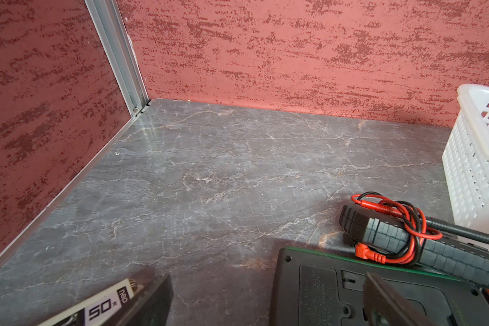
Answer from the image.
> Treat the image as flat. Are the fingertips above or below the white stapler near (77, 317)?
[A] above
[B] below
A
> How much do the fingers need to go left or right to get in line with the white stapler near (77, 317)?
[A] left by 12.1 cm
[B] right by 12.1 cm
A
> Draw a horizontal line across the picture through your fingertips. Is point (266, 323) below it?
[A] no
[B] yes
B
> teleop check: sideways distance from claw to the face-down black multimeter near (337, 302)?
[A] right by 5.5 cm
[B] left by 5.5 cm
A
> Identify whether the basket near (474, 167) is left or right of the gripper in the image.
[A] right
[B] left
A
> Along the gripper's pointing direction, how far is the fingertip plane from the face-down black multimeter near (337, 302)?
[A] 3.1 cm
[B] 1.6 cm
A
